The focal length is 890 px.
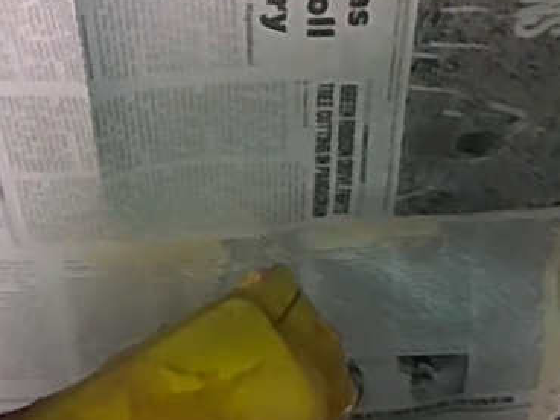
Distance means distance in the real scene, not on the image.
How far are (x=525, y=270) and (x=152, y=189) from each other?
23.7cm

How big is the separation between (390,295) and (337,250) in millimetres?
48

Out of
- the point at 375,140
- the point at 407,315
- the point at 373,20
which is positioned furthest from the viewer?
the point at 407,315

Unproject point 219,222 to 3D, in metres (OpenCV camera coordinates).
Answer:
(-0.034, 0.008, 0.502)

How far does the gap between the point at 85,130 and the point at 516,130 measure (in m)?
0.22

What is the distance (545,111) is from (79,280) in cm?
27.2

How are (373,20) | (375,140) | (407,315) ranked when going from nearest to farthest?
(373,20), (375,140), (407,315)

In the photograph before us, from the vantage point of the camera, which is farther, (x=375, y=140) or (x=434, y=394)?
(x=434, y=394)

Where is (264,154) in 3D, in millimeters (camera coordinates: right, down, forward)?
(-9, -29, 475)

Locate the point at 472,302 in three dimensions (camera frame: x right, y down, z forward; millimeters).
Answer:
(119, 58, 554)

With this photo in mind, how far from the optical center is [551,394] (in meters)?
0.60

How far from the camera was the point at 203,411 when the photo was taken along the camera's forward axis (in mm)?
486

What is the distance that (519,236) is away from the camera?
0.53 m

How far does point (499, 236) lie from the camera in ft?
1.75

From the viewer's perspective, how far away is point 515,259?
0.55 m

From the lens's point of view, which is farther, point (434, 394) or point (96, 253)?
point (434, 394)

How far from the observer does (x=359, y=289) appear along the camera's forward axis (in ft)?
1.77

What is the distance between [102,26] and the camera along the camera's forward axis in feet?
1.36

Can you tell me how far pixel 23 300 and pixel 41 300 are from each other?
11mm

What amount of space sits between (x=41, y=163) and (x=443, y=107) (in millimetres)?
212

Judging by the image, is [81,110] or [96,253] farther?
[96,253]

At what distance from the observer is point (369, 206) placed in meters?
0.51

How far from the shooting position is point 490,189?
499 millimetres
